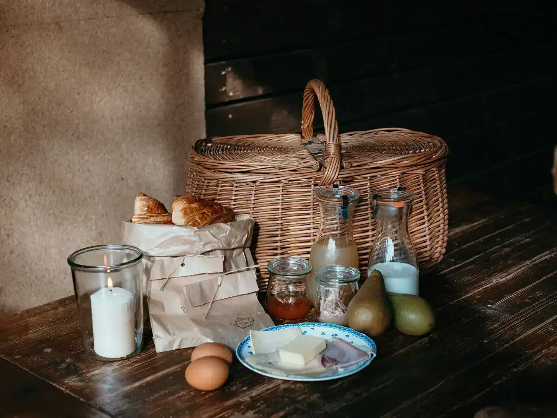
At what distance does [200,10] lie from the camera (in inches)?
84.3

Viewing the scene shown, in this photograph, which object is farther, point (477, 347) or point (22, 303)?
point (22, 303)

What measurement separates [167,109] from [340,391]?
4.38ft

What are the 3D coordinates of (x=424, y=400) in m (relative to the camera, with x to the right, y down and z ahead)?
(0.21, 0.27, 1.00)

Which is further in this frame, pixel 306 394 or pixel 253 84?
pixel 253 84

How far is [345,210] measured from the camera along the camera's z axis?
125cm

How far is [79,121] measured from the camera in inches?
76.0

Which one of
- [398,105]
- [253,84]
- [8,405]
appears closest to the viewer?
[8,405]

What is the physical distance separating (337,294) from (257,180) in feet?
0.90

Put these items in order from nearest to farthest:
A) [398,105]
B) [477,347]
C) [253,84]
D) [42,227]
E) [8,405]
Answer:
[8,405] < [477,347] < [42,227] < [253,84] < [398,105]

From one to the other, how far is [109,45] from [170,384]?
1.21 m

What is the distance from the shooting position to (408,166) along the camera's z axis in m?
1.41

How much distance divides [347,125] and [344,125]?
0.06ft

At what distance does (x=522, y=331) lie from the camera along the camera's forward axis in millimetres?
1233

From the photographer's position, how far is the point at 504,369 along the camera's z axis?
3.60 feet

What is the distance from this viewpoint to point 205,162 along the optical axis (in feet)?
4.57

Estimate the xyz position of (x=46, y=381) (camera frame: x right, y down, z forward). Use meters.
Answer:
(-0.35, 0.26, 1.05)

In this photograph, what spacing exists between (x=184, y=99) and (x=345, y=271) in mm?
1127

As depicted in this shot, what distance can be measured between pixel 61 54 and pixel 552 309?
1.35m

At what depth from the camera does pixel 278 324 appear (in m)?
1.25

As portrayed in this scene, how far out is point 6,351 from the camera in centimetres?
115

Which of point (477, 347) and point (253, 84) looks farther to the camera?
point (253, 84)

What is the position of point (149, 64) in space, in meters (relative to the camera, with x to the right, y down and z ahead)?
(-0.39, -0.43, 2.06)
